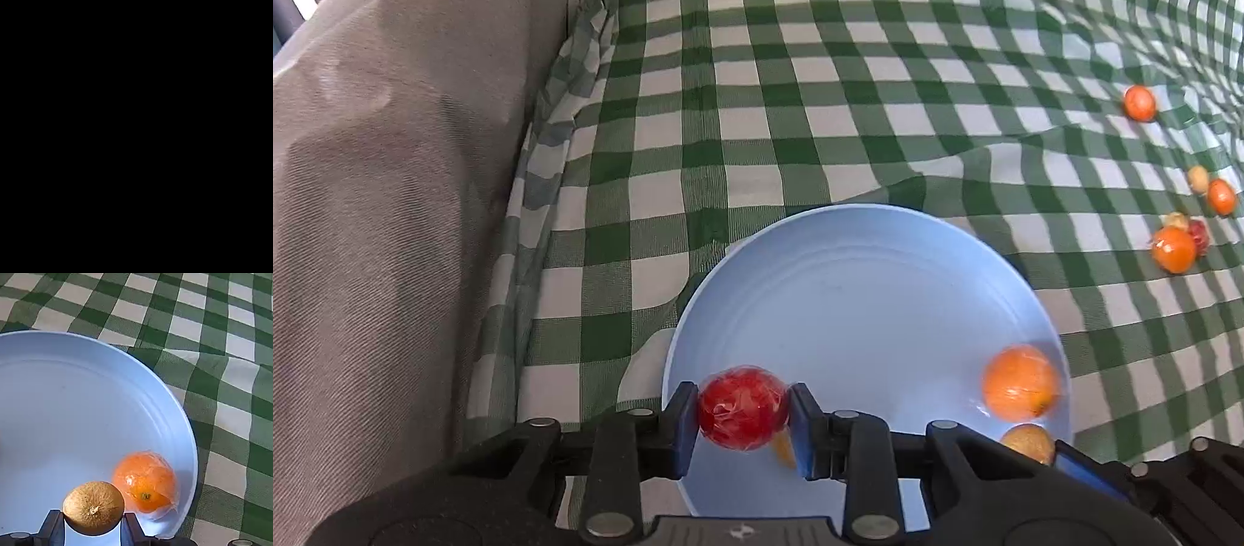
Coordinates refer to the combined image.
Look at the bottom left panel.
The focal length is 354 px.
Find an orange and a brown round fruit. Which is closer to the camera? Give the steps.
Orange: pixel (146, 482), depth ≈ 19.5 cm
Brown round fruit: pixel (94, 514), depth ≈ 13.5 cm
Comparison: 13.5 < 19.5
Closer: brown round fruit
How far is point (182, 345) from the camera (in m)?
0.33
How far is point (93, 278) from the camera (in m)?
0.38
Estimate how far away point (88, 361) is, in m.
0.27
